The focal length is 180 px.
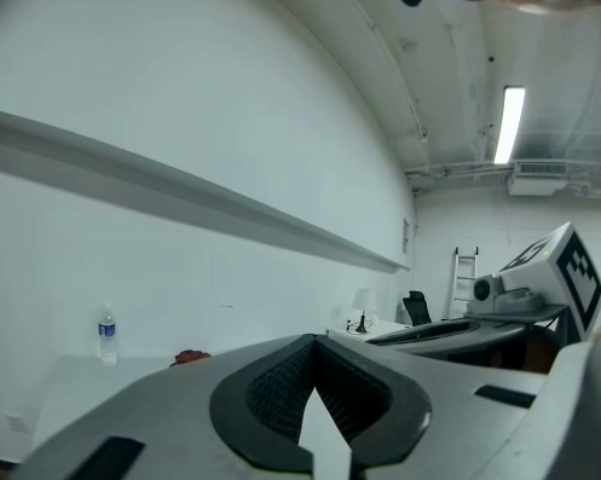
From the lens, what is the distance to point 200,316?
2.189ft

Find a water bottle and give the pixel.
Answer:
(105, 336)

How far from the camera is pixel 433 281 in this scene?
2643 millimetres

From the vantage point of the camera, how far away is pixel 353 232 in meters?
1.271

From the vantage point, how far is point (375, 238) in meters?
1.584

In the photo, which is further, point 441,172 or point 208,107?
point 441,172

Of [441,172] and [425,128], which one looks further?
[441,172]

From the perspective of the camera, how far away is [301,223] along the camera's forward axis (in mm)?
936

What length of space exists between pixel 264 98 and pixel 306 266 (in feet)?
3.050

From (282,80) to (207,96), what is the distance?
0.468m

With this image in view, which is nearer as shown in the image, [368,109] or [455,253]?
[368,109]

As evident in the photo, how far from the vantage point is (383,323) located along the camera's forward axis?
1.516 meters

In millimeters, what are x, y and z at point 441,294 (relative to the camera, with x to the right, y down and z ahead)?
(2359, 894, 2494)

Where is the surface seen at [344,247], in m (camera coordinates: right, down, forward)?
(0.350, 0.057, 1.439)

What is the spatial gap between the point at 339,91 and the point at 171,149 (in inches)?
52.87

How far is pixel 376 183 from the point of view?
163.6 centimetres

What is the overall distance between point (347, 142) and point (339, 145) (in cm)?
14.7

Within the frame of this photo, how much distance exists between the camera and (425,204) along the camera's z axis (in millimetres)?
3003
